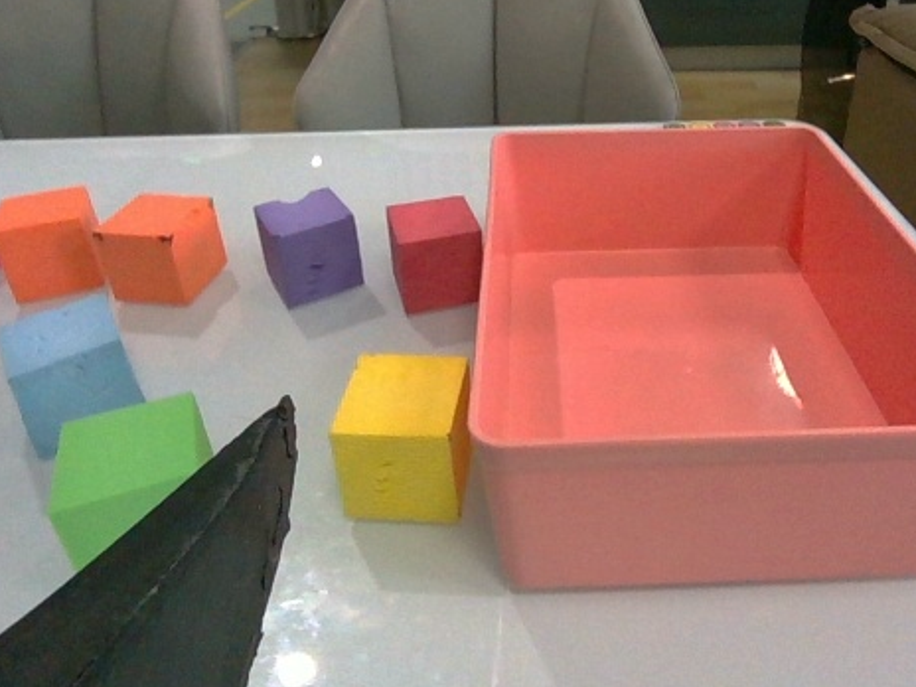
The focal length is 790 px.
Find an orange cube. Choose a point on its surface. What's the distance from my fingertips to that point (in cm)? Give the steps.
Where the fingertips would meet: at (587, 417), depth ≈ 10.0 cm
Orange cube: at (162, 251), depth ≈ 55.9 cm
Ahead = object depth - fingertip depth = 55.9 - 10.0 = 45.9 cm
Right of the fingertips ≈ -26.7 cm
Down from the fingertips ≈ -1.4 cm
Straight-line distance = sqrt(ahead^2 + right^2 + down^2) = sqrt(45.9^2 + (-26.7)^2 + (-1.4)^2) = 53.1 cm
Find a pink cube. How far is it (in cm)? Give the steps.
Position in the image: (435, 235)
Edge pixels: (430, 199), (444, 307)
Apparent size = sqrt((444 - 430)^2 + (307 - 199)^2) = 109 px
True size ≈ 8.0 cm
Distance = focal length * true size / apparent size = 790 * 8.0 / 109 = 58.0 cm
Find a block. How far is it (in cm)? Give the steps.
Position in the image: (399, 427)
Edge pixels: (400, 356), (400, 520)
Apparent size = 520 - 356 = 164 px
True size ≈ 8.4 cm
Distance = focal length * true size / apparent size = 790 * 8.4 / 164 = 40.5 cm
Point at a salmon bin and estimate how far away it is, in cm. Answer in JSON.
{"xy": [729, 354], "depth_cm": 52.3}
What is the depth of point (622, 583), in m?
0.367
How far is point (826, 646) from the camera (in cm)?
34.8
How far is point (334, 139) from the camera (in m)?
0.864
